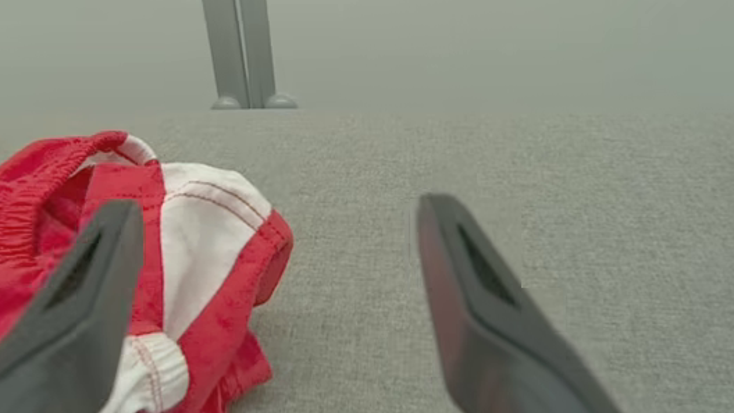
camera range to point (287, 214) - 14.0 inches
sensor-to-point (132, 79) distance - 32.7 inches
d(point (445, 224), point (718, 248)) - 10.7 inches
